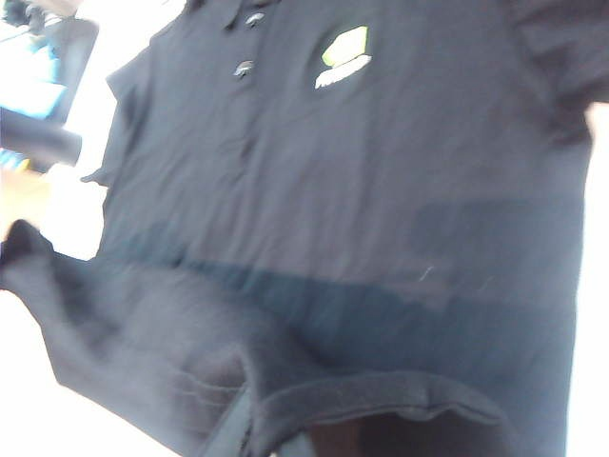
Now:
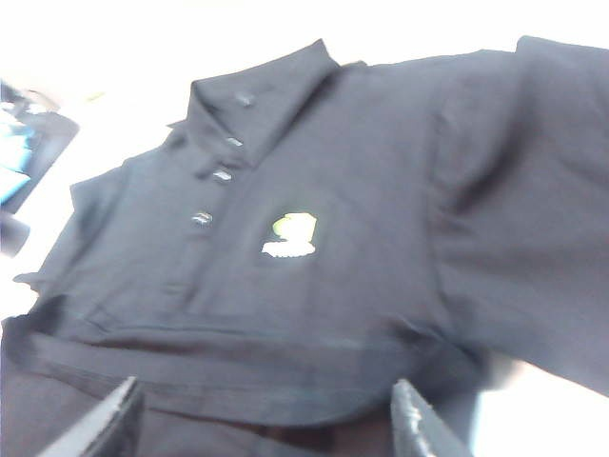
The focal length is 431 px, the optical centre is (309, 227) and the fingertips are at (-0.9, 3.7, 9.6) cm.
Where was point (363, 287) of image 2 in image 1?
[433, 82]
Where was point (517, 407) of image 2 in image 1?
out of view
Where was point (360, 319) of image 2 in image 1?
[434, 117]
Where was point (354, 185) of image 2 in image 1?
out of view
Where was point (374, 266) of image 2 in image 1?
[441, 56]
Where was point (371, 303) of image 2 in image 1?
[445, 96]
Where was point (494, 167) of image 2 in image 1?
out of view
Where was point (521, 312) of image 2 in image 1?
out of view
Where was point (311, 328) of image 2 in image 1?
[380, 142]
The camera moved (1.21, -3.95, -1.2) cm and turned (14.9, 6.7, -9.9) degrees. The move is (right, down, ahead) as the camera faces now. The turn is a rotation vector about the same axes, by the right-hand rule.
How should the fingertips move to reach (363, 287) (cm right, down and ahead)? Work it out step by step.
Same point in image 1: (433, 82)
Lens distortion: small
Corrected for the turn = (433, 82) rotated by (-14.9, -6.7, 9.9) degrees = (388, 218)
Disparity in y = 218 - 287 = -69 px
Pixels from centre = 218 - 227 = -9 px
Depth = (focal length × move down - pixels from centre × move ahead) / disparity = (431 × (-3.95) - (-9) × (-1.2)) / (-69) = (-1702.45 - 10.8) / (-69) = -1713.25 / (-69) = 24.8 cm
Right of the camera = (x - centre x) × depth / focal length = (363 - 309) × 24.8 / 431 = 3.1 cm
Down from the camera = (y - centre y) × depth / focal length = (287 - 227) × 24.8 / 431 = 3.5 cm
From the fingertips = (right, down, depth) - fingertips = (3.1, 3.5, 24.8) - (-0.9, 3.7, 9.6) = (4.0, -0.2, 15.2) cm
Would closing now pinch that exact spot? no
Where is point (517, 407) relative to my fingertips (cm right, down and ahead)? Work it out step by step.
Same point in image 1: out of view, so can't triangulate
Estimated depth ≈ 18.4 cm
Right of the camera = (x - centre x) × depth / focal length = (517 - 309) × 18.4 / 431 = 8.9 cm
Down from the camera = (y - centre y) × depth / focal length = (407 - 227) × 18.4 / 431 = 7.7 cm
From the fingertips = (right, down, depth) - fingertips = (8.9, 7.7, 18.4) - (-0.9, 3.7, 9.6) = (9.8, 4.0, 8.8) cm
Would closing now pinch that exact spot? no
